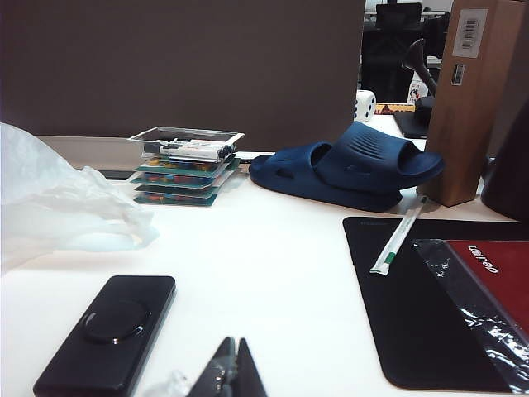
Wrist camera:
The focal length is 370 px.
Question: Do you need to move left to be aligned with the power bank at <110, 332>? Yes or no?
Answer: yes

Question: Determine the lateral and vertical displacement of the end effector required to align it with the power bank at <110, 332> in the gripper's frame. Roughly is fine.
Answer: 13 cm left and 18 cm down.

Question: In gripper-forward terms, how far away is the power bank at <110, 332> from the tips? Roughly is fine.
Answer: 15 cm forward.

